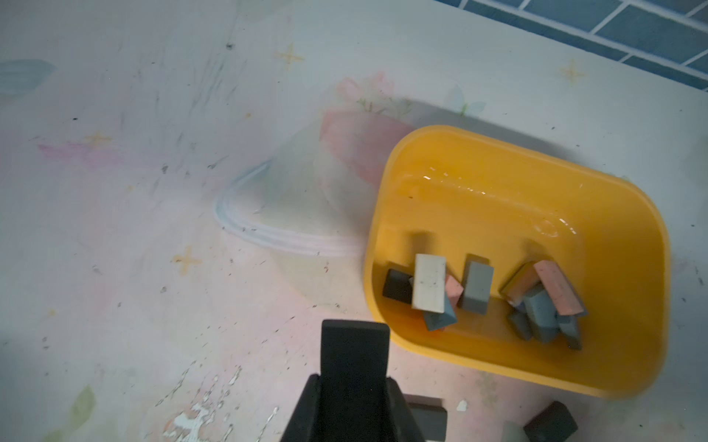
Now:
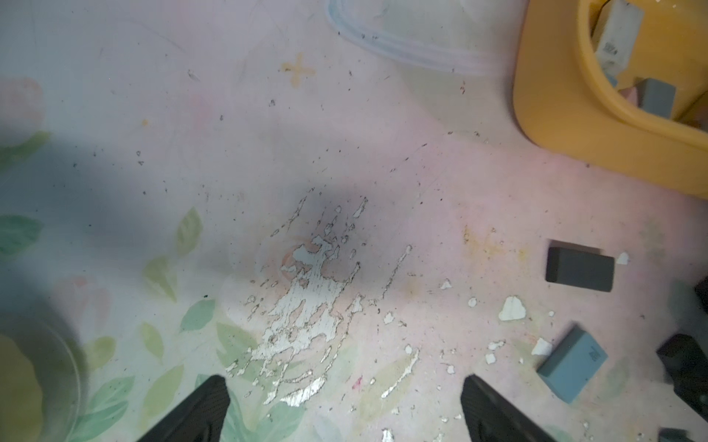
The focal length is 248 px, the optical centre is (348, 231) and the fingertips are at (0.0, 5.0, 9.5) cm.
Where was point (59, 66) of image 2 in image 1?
out of view
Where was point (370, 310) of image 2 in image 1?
out of view
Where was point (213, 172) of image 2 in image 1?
[108, 352]
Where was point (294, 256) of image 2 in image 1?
[175, 422]
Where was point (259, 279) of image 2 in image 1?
out of view
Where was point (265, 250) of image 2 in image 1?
[150, 419]
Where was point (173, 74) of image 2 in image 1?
[80, 270]
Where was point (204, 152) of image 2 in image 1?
[102, 335]
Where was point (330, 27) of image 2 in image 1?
[216, 223]
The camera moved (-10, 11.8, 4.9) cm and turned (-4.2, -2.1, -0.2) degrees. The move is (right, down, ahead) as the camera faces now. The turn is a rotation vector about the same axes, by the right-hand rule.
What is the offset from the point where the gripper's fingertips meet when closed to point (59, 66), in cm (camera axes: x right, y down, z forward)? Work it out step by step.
In image 1: out of view, so can't triangulate
Depth ≈ 17.0 cm
Right of the camera ≈ -19.8 cm
Down from the camera ≈ -10.7 cm
Offset = (right, down, depth) - fingertips = (-19.8, -10.7, 17.0) - (0.0, 5.0, 9.5) = (-19.8, -15.7, 7.5) cm
Is that point where the fingertips would close? no
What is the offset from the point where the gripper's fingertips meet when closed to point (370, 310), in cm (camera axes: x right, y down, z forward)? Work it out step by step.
In image 1: out of view, so can't triangulate
Depth ≈ 17.6 cm
Right of the camera ≈ 1.6 cm
Down from the camera ≈ 5.2 cm
Offset = (right, down, depth) - fingertips = (1.6, 5.2, 17.6) - (0.0, 5.0, 9.5) = (1.6, 0.2, 8.1) cm
Is that point where the fingertips would close? no
